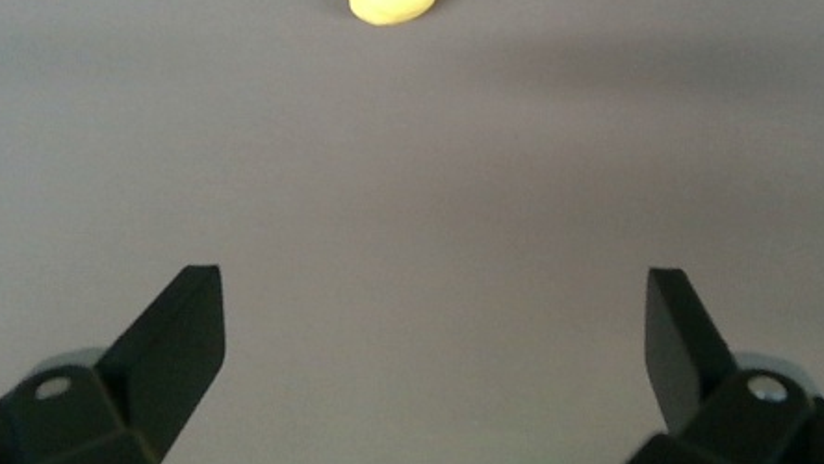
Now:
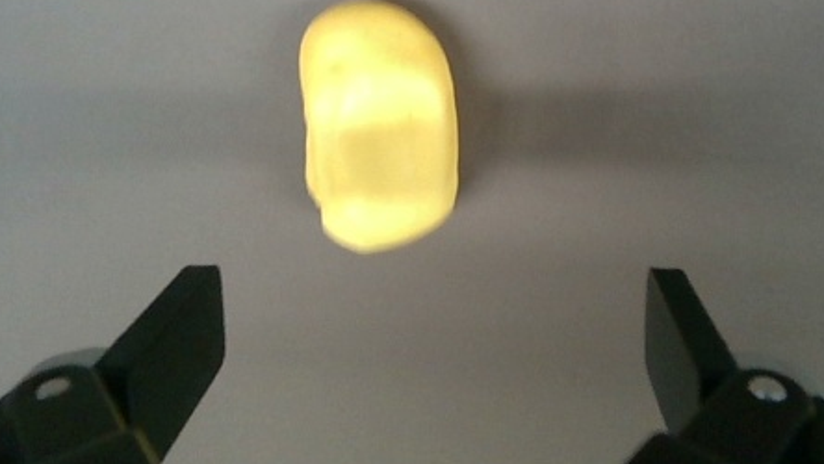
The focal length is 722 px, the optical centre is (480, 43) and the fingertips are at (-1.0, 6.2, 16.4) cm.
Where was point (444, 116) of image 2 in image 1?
out of view
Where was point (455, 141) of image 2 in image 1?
out of view
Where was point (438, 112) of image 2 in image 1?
out of view
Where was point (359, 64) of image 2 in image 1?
out of view
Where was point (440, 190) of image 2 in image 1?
out of view
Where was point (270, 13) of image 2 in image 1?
out of view
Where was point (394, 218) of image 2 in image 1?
[397, 0]
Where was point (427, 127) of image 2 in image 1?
out of view
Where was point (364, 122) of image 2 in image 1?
out of view
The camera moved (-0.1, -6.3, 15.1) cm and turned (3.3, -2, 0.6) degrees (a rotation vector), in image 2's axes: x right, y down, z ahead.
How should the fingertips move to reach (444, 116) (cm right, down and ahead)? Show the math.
Same point in image 1: out of view, so can't triangulate
Depth by eye ≈ 25.1 cm
Right of the camera = (x - centre x) * depth / focal length = (444 - 480) * 25.1 / 722 = -1.3 cm
Down from the camera = (y - centre y) * depth / focal length = (116 - 43) * 25.1 / 722 = 2.5 cm
Offset = (right, down, depth) - fingertips = (-1.3, 2.5, 25.1) - (-1.0, 6.2, 16.4) = (-0.3, -3.7, 8.7) cm
Is that point where the fingertips would close? no
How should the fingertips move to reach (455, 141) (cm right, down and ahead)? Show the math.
Same point in image 1: out of view, so can't triangulate
Depth by eye ≈ 26.0 cm
Right of the camera = (x - centre x) * depth / focal length = (455 - 480) * 26.0 / 722 = -0.9 cm
Down from the camera = (y - centre y) * depth / focal length = (141 - 43) * 26.0 / 722 = 3.5 cm
Offset = (right, down, depth) - fingertips = (-0.9, 3.5, 26.0) - (-1.0, 6.2, 16.4) = (0.1, -2.7, 9.6) cm
Is that point where the fingertips would close? no
